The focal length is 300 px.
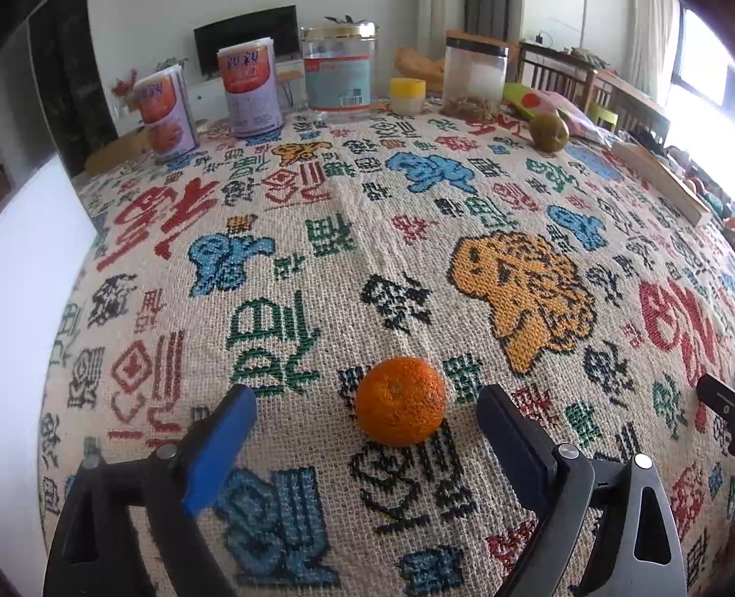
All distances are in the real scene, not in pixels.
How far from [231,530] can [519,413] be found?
0.366 feet

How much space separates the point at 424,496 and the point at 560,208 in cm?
23.0

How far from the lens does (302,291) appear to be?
14.9 centimetres

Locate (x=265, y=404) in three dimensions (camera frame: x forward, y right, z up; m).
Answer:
(0.112, -0.041, -0.043)

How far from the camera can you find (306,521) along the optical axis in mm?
83

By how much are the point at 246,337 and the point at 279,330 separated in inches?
0.66

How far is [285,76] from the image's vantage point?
5.939ft

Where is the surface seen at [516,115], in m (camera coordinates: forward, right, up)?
(0.362, 0.233, 0.286)

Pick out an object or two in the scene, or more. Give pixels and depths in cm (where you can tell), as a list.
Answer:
- black-lidded jar (474,78): 29.4 cm
- white board (21,296)
- green-brown pear (548,131): 26.1 cm
- patterned tablecloth (317,237): 17.5 cm
- orange mandarin (399,401): 9.1 cm
- small yellow-lidded pot (408,95): 31.2 cm

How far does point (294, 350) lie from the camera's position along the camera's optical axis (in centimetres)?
12.8

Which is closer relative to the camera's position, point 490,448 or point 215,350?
point 490,448

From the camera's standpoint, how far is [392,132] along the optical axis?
0.934 feet

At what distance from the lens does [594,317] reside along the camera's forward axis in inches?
5.37

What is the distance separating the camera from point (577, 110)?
12.99 inches

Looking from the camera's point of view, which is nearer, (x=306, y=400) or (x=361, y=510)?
(x=361, y=510)

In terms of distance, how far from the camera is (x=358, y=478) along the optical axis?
9.4 cm

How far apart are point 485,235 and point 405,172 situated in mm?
89

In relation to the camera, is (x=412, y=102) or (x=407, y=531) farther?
(x=412, y=102)
